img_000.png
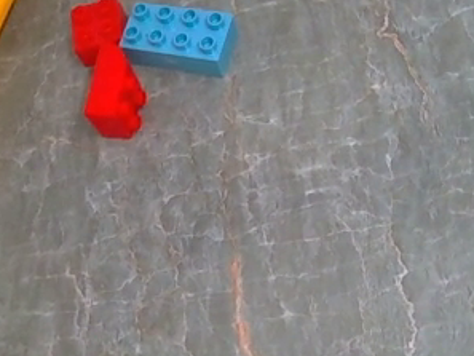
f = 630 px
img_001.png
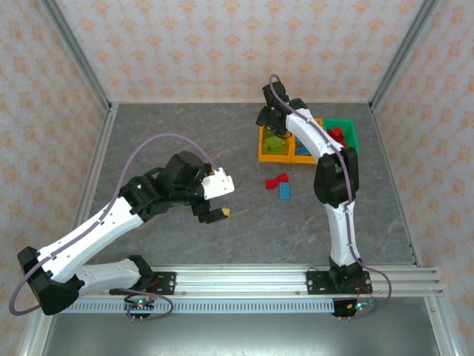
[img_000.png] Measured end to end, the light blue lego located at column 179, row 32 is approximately 65 mm.
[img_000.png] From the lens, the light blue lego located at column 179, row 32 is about 369 mm away.
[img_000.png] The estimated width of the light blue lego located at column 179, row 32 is 35 mm.
